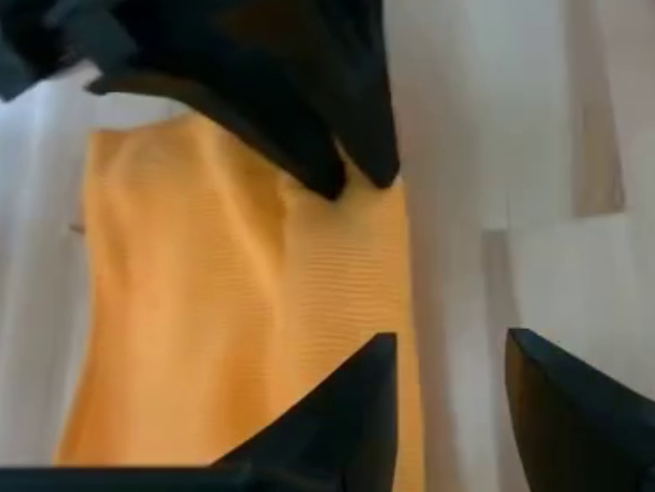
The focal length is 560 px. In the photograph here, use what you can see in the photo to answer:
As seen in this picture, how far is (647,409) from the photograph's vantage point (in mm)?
65

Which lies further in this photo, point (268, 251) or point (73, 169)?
point (73, 169)

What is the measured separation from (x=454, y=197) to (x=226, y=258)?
3.52 inches

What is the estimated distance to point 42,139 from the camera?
1.014 ft

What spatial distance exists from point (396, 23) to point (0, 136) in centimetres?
22.5

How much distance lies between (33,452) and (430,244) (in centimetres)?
19.5

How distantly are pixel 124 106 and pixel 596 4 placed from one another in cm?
21.4

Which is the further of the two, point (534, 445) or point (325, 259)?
point (325, 259)

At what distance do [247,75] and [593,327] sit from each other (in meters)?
0.132

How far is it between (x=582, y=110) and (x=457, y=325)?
87 millimetres

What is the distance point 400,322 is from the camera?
18.2cm

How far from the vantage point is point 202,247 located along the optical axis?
0.743 feet

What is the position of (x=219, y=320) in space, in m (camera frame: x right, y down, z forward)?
(-0.039, 0.028, 0.214)

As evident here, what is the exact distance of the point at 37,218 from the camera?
0.296 m

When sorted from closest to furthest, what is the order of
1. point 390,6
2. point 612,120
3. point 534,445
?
point 534,445
point 612,120
point 390,6

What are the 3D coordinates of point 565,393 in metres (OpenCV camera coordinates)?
(0.032, 0.020, 0.072)

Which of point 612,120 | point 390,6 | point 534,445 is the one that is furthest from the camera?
point 390,6

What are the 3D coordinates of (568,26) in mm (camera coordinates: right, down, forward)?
(89, -81, 199)

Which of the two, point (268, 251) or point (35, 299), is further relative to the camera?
point (35, 299)

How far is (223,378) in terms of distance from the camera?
0.205 meters

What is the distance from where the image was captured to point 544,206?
18.7 centimetres

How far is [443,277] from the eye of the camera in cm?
19.8

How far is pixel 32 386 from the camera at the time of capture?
0.270 m
